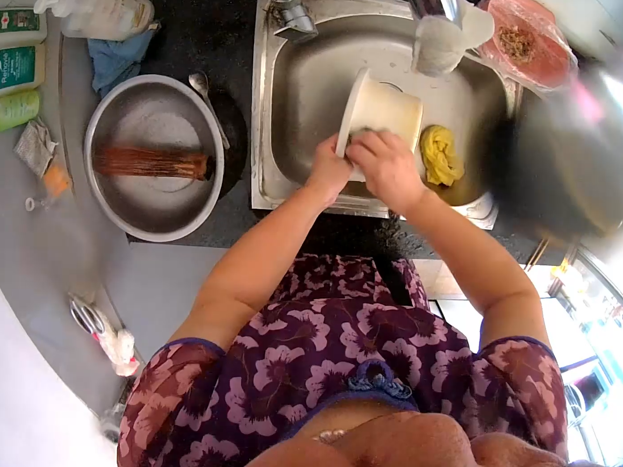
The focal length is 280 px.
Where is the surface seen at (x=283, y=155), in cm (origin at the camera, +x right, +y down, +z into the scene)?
(-5.9, -17.0, 58.3)

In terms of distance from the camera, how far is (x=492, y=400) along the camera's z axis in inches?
5.70

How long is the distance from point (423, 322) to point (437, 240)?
0.13m

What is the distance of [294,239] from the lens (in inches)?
15.48

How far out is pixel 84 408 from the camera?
40.5cm

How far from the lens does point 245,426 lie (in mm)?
163

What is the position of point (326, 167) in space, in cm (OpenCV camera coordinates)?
(2.1, -9.5, 38.6)

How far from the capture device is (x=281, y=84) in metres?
0.53

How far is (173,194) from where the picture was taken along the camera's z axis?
475mm

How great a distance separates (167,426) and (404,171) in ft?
1.25

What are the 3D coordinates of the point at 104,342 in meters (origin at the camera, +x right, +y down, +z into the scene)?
(-0.519, 0.265, 0.505)

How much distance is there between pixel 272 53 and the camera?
1.272ft

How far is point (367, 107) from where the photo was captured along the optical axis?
381 millimetres

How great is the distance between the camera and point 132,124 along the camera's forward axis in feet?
1.46
